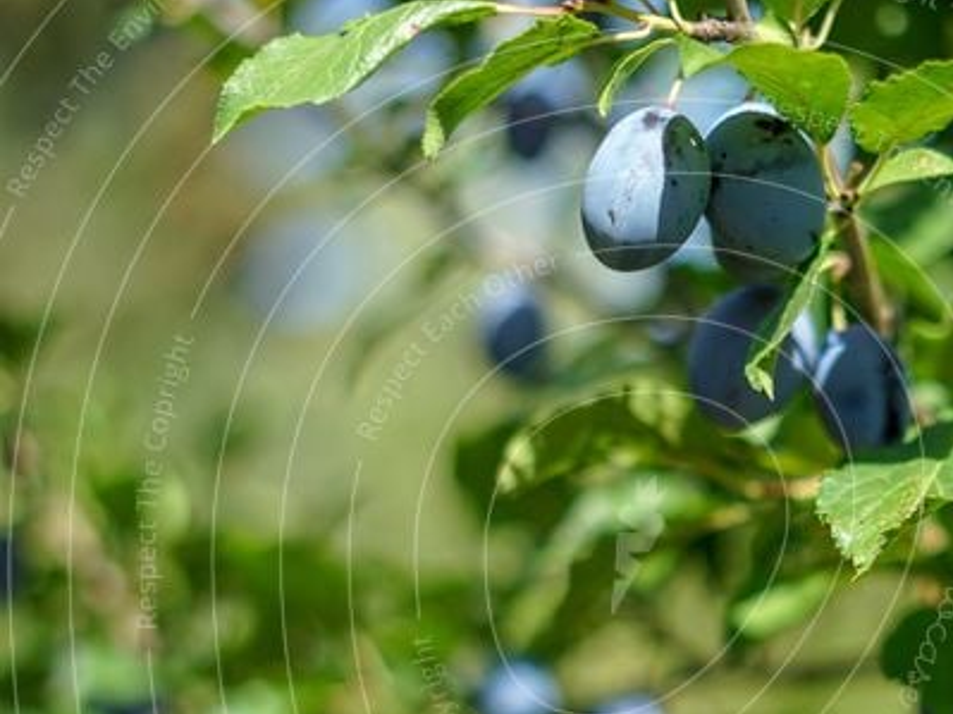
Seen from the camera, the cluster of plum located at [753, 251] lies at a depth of 70.2 cm.
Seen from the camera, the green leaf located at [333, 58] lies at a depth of 66.0 cm.
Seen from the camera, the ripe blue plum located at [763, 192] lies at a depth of 69.7 cm.
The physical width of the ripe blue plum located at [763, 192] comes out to 2.6 cm.
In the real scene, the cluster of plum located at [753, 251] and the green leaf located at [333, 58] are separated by 10.7 cm, point to point.
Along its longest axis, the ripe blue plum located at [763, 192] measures 4.0 cm.
